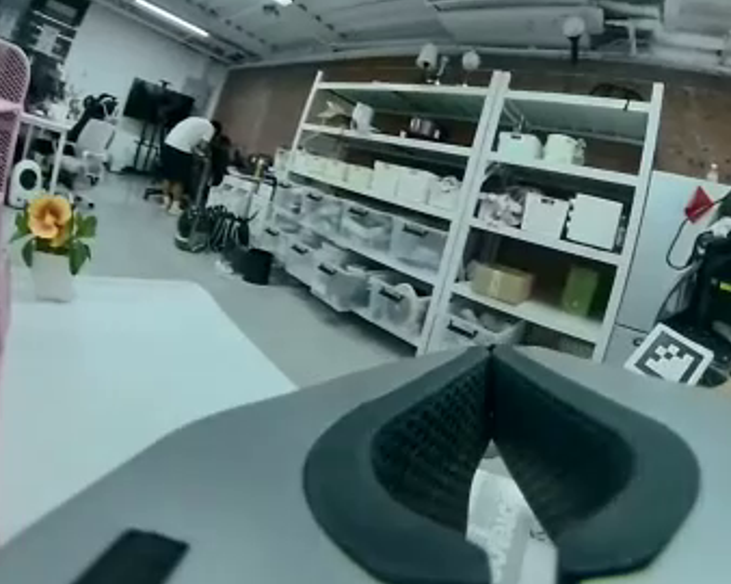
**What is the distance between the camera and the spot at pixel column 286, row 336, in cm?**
234.0

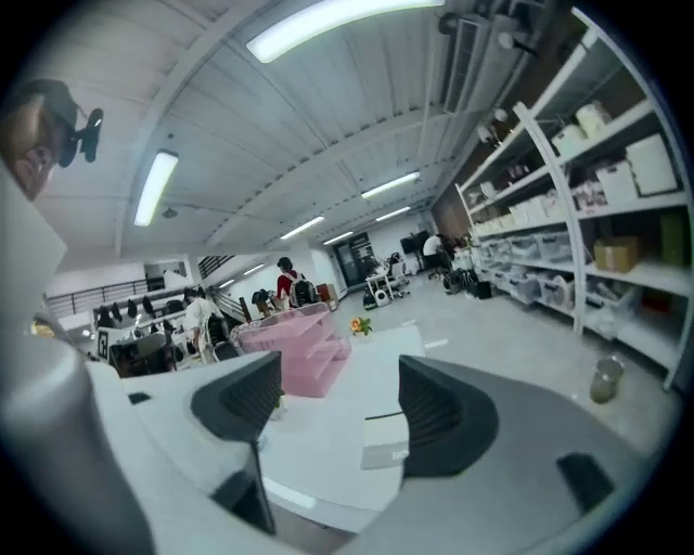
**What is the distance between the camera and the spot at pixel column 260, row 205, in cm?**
264.8

